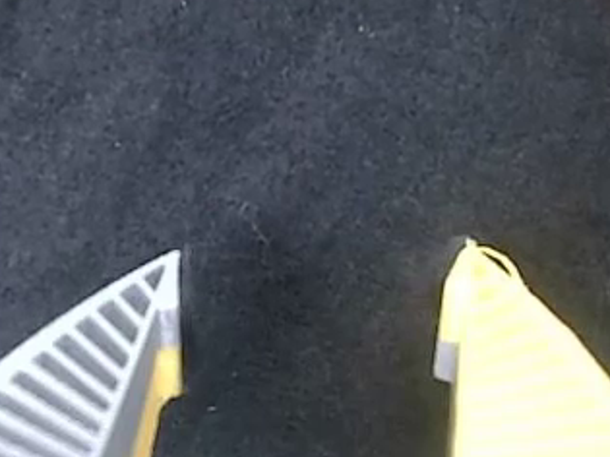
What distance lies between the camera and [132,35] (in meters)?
0.137

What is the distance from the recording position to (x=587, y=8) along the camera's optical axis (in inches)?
5.69

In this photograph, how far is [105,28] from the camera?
136 millimetres

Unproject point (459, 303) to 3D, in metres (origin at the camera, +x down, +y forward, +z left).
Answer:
(0.011, 0.133, -0.022)

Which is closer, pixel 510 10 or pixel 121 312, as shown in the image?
pixel 121 312

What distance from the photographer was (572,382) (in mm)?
113

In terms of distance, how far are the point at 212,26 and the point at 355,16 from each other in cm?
2.3

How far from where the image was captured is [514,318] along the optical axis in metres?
0.126

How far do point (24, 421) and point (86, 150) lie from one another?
0.056m

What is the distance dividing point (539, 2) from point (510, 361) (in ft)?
0.198

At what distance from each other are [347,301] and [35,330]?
5.0 centimetres

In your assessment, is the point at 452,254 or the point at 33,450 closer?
the point at 33,450

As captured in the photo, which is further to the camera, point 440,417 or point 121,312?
point 440,417

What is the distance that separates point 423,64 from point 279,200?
0.032 metres

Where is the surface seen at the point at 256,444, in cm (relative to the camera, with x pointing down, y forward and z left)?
(3.4, 14.5, 0.8)

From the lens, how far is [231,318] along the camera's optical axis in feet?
0.468

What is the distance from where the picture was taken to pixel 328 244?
0.143 metres

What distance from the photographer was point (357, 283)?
14.5 cm

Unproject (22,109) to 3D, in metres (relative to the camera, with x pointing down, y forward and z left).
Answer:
(-0.019, 0.136, 0.045)

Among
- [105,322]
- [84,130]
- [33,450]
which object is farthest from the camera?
[84,130]

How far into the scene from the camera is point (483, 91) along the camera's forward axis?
0.144 metres

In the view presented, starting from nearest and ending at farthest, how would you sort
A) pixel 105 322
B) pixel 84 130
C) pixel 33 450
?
pixel 33 450 → pixel 105 322 → pixel 84 130

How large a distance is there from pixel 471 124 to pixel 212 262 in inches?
1.87
